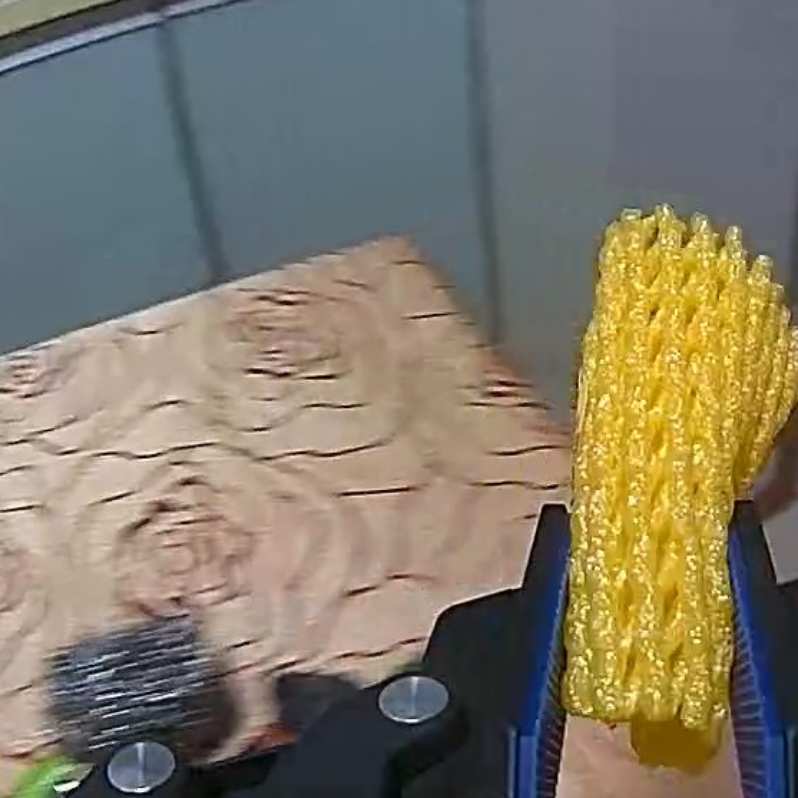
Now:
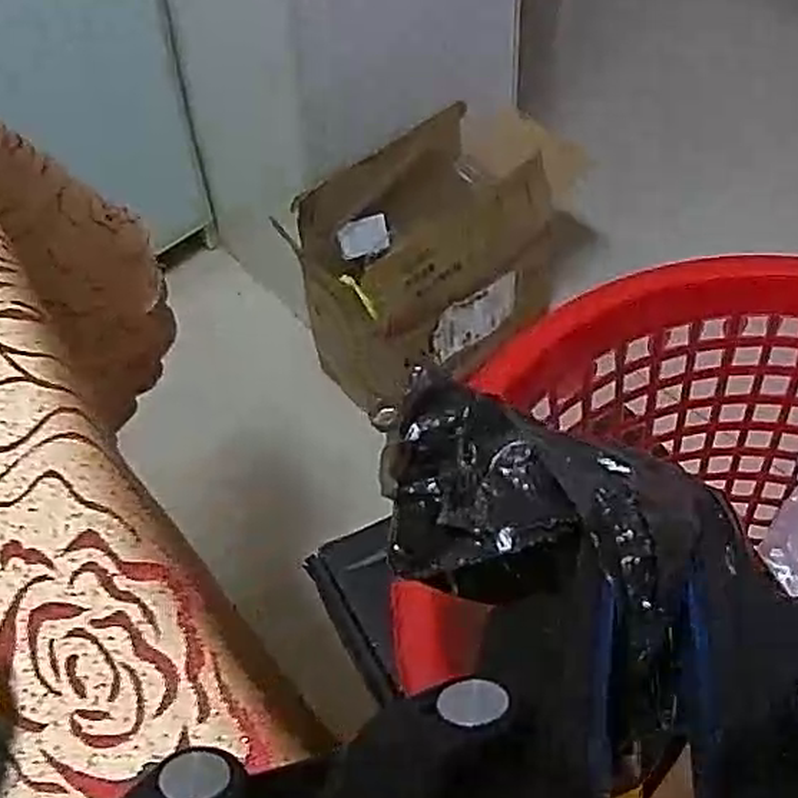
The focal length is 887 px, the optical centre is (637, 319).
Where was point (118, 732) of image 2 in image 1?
hidden
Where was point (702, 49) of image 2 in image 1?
out of view
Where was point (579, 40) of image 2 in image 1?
out of view
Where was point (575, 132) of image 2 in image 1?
out of view
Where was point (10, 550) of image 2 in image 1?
hidden
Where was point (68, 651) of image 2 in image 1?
hidden
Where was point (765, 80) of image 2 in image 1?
out of view
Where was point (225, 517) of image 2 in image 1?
hidden
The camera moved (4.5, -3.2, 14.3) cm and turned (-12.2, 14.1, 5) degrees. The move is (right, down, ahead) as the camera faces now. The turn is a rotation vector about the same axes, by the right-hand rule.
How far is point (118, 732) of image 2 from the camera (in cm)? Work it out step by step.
In image 1: hidden, so can't triangulate
Depth ≈ 13.9 cm
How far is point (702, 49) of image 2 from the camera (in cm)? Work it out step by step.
In image 1: out of view, so can't triangulate
Depth ≈ 166.2 cm
